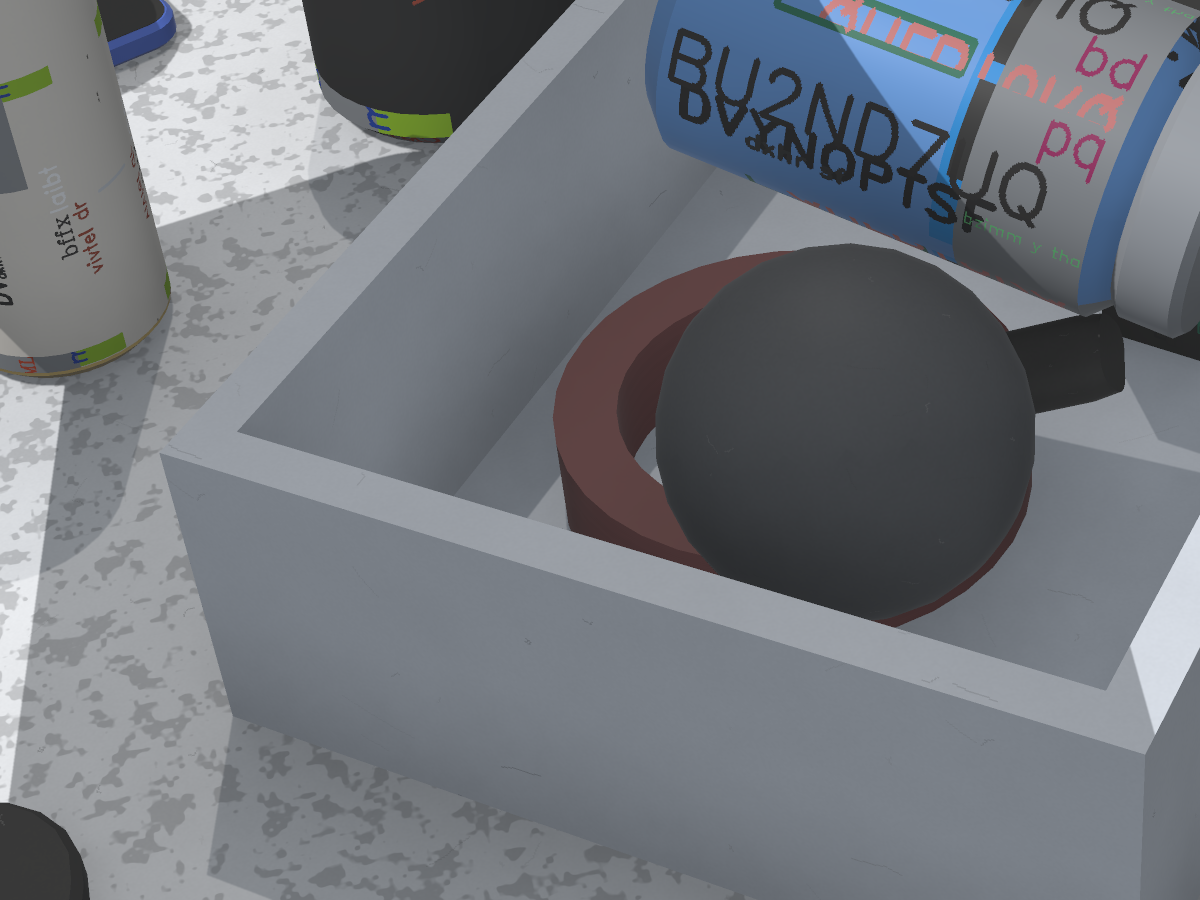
1. I'd like the distance from the camera to pixel column 623, row 379.
The distance from the camera to pixel column 623, row 379 comes out to 62.0 centimeters.
2. I'd like the distance from the camera to the ball at column 846, row 430.
The distance from the camera to the ball at column 846, row 430 comes out to 50.7 centimeters.
3. I'd like the distance from the camera to pixel column 925, row 631.
The distance from the camera to pixel column 925, row 631 comes out to 58.6 centimeters.
4. I'd like the distance from the camera to pixel column 1141, row 593.
The distance from the camera to pixel column 1141, row 593 comes out to 58.8 centimeters.
5. I'd like the distance from the camera to pixel column 218, row 50.
The distance from the camera to pixel column 218, row 50 comes out to 78.8 centimeters.
6. I'd like the distance from the camera to pixel column 1104, row 593.
The distance from the camera to pixel column 1104, row 593 comes out to 58.9 centimeters.
7. Need depth of pixel column 398, row 5 from the camera.
Pixel column 398, row 5 sits 70.7 centimeters from the camera.
